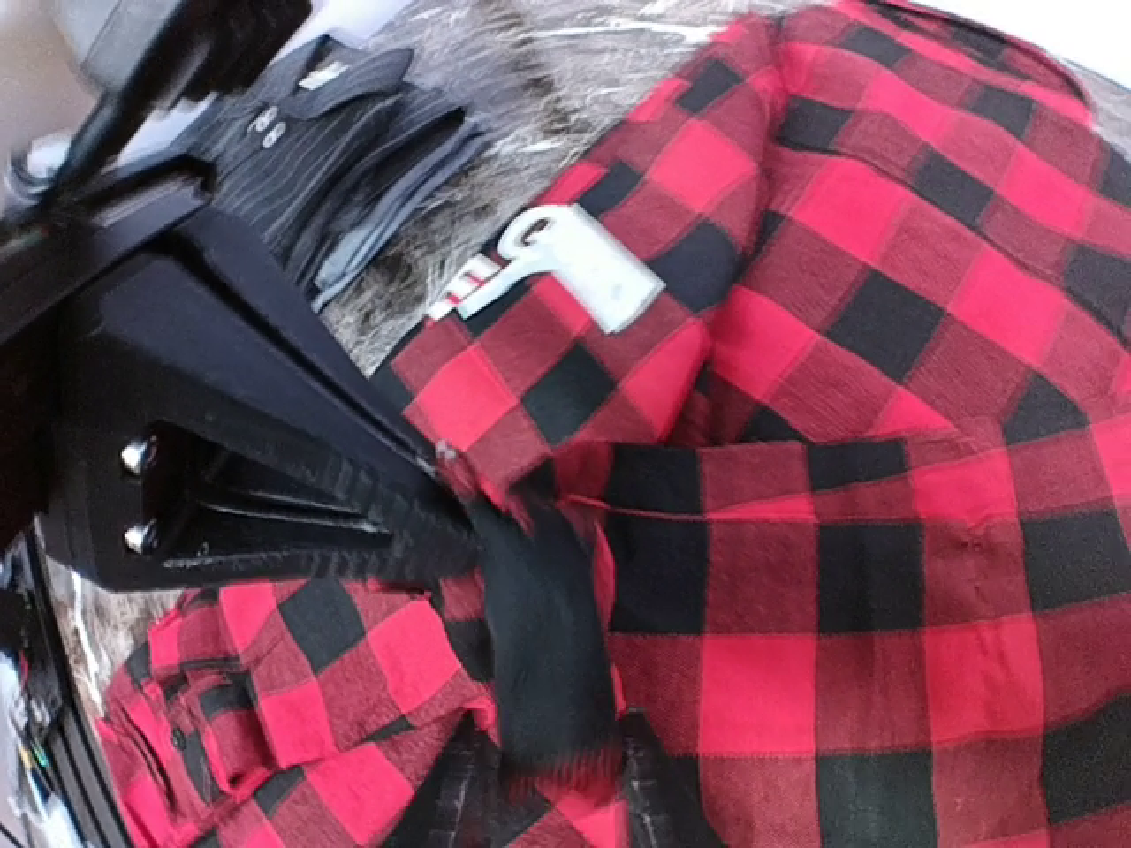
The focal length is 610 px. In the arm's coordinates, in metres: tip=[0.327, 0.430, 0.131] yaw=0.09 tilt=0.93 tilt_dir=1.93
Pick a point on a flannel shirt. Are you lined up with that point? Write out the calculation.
Flannel shirt: pixel (842, 467)
Going straight down, the gripper lands at: (551, 732)
Gap right in the picture ≈ 0.069 m
Gap up in the picture ≈ 0.074 m
Picture right, in the arm's axes = (cos(yaw), sin(yaw)) = (cos(0.09), sin(0.09)) = (0.996, 0.090)
Picture up, in the arm's axes = (-sin(yaw), cos(yaw)) = (-0.090, 0.996)
Move = gap right × picture right + gap up × picture up = 0.069 × (0.996, 0.090) + 0.074 × (-0.090, 0.996) = (0.062, 0.080) m
Goal = tip + move = (0.327, 0.430) + (0.062, 0.080) = (0.389, 0.510) m
Distance to move = √(0.062² + 0.080²) = 0.101 m
Lined up (within 0.02 m)? 0.101 ≥ 0.02, so no
